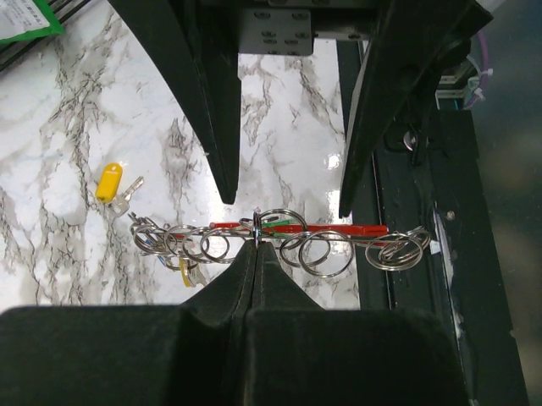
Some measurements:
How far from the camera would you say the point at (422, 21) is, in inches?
It's 3.6 in away.
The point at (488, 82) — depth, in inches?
I'd estimate 16.9 in.
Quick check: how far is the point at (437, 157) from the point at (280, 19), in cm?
Approximately 33.1 cm.
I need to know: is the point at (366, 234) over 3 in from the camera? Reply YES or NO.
YES
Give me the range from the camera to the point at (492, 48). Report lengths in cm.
It's roughly 44.4 cm from the lens.
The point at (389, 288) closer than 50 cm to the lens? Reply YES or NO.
YES
